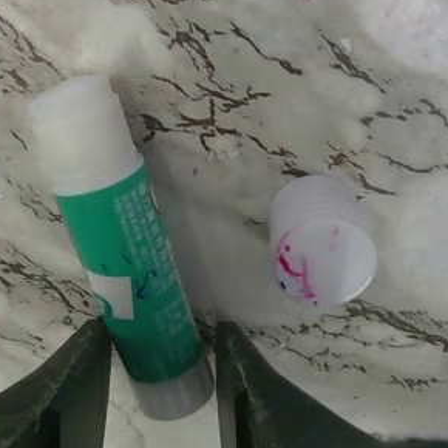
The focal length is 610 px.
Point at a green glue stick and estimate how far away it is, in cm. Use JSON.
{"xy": [93, 162], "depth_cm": 11.2}
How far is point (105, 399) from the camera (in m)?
0.14
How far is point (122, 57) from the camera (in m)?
0.12
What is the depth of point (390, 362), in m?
0.15
